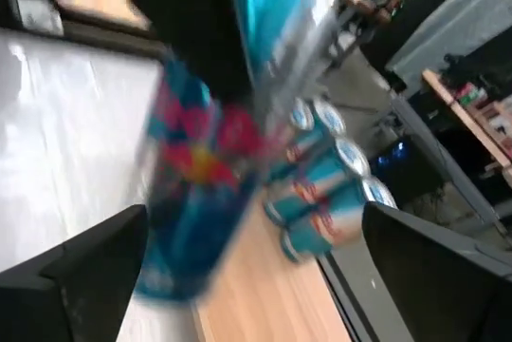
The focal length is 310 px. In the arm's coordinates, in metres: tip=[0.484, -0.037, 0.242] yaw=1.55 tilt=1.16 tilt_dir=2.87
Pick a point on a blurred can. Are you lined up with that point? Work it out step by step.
Blurred can: at (196, 190)
Going straight down, the gripper lands at: (233, 240)
Offset right in the picture ≈ -0.021 m
Offset up in the picture ≈ 0.009 m
Picture right, in the arm's axes = (cos(yaw), sin(yaw)) = (cos(1.55), sin(1.55)) = (0.021, 1.000)
Picture up, in the arm's axes = (-sin(yaw), cos(yaw)) = (-1.000, 0.021)
Move = offset right * picture right + offset up * picture up = -0.021 * (0.021, 1.000) + 0.009 * (-1.000, 0.021) = (-0.009, -0.021) m
New position = tip + move = (0.484, -0.037) + (-0.009, -0.021) = (0.475, -0.058) m
Length of the move = sqrt((-0.009)^2 + (-0.021)^2) = 0.023 m
Lined up (within 0.02 m)? 0.023 >= 0.02, so no
